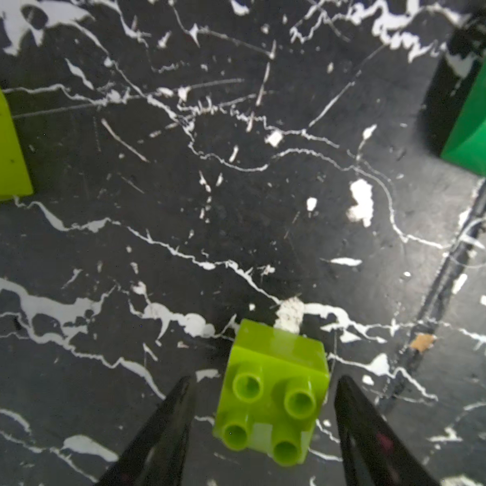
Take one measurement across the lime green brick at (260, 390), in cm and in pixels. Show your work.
True size ≈ 3.0 cm
Opposite edges: (224, 380), (320, 409)
Size in the image = √((320 - 224)² + (409 - 380)²) = 100 px
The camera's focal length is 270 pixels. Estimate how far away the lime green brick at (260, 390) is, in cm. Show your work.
Depth = focal length × true size / size in the image = 270 × 3.0 / 100 = 8.1 cm
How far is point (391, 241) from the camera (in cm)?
9.4
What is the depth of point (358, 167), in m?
0.091
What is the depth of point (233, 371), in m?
0.084
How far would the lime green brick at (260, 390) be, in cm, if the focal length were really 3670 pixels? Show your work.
Depth = focal length × true size / size in the image = 3670 × 3.0 / 100 = 110.1 cm
